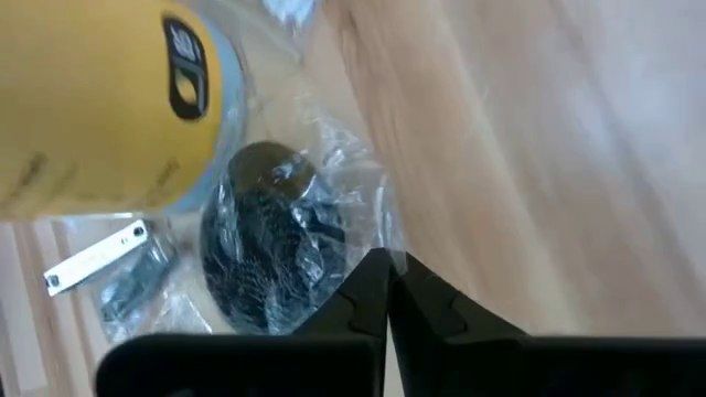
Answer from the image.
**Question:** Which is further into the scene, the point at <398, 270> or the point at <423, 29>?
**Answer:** point at <423, 29>

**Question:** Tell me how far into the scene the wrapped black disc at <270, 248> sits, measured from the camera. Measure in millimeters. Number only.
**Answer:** 156

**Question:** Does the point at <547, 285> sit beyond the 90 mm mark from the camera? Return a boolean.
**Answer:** true

